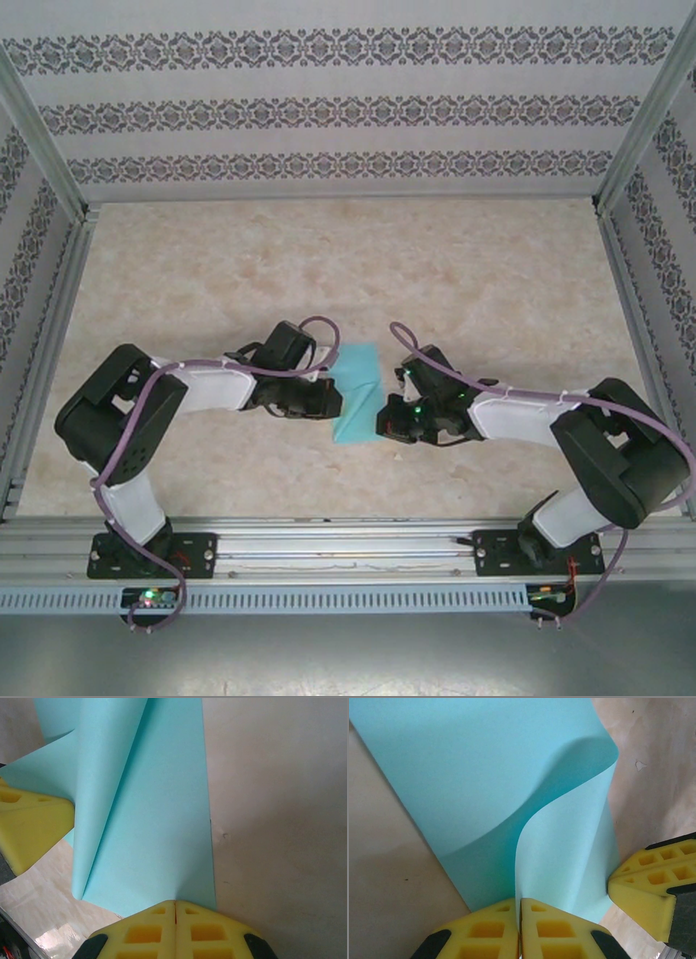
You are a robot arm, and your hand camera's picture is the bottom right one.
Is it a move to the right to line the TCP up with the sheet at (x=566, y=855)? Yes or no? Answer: Yes
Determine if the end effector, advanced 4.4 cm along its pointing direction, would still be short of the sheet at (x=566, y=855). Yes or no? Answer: No
